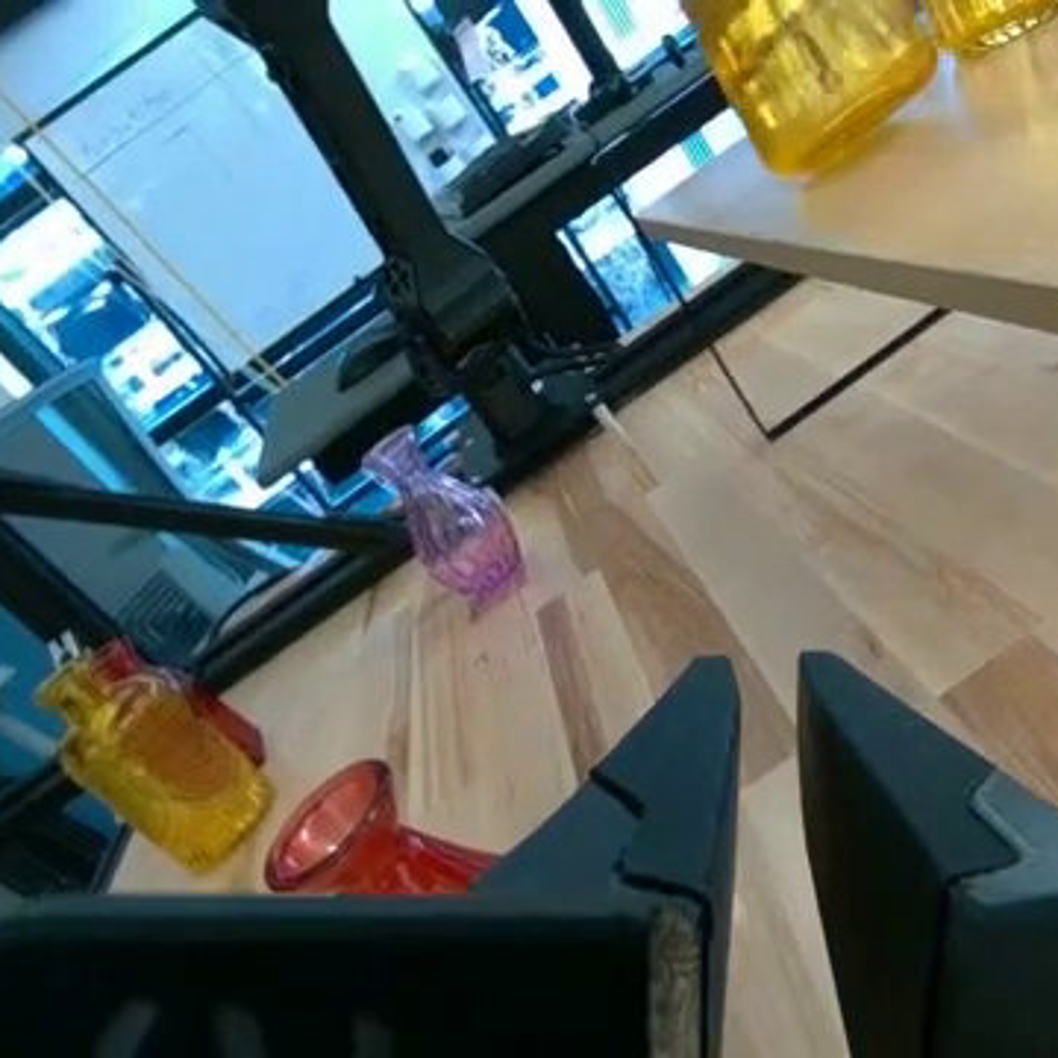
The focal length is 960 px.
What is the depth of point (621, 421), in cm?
72.4
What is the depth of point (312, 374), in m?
1.42
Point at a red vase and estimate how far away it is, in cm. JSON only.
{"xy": [345, 850], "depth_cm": 25.1}
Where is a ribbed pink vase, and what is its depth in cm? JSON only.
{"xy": [462, 533], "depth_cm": 58.1}
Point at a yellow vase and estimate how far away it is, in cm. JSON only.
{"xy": [148, 759], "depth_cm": 50.4}
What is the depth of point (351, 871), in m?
0.25
